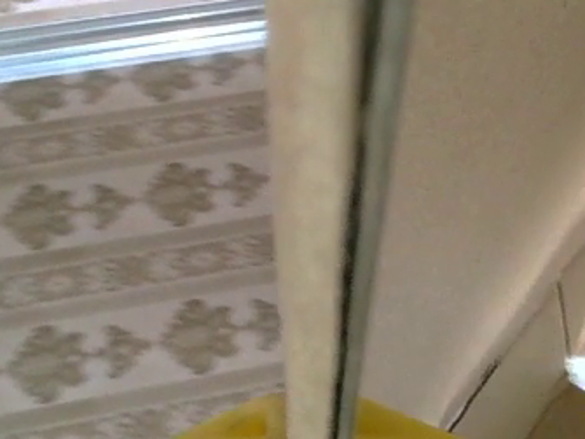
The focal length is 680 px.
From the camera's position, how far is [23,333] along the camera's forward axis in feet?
2.037

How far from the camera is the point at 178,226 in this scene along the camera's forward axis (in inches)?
26.11

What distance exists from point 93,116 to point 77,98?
0.028 meters

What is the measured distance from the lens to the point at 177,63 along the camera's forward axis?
727 mm

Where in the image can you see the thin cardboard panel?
[519, 18]

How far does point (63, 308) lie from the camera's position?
63.1 centimetres

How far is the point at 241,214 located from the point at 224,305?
9.1cm

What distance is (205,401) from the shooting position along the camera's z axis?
1.993 ft

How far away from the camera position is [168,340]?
2.050ft

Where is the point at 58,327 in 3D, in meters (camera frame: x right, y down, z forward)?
(-0.212, 0.097, 0.624)

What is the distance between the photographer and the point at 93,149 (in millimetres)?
688

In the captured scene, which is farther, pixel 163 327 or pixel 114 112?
pixel 114 112

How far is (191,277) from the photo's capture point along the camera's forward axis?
646 mm

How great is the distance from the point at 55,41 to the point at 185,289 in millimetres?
295

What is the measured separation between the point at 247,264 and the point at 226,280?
2.5cm

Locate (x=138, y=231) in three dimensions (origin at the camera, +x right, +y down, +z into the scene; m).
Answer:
(-0.148, 0.011, 0.660)

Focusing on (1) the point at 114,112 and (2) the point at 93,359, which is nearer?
(2) the point at 93,359

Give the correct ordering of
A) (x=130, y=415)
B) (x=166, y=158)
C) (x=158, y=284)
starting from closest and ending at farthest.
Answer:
(x=130, y=415)
(x=158, y=284)
(x=166, y=158)
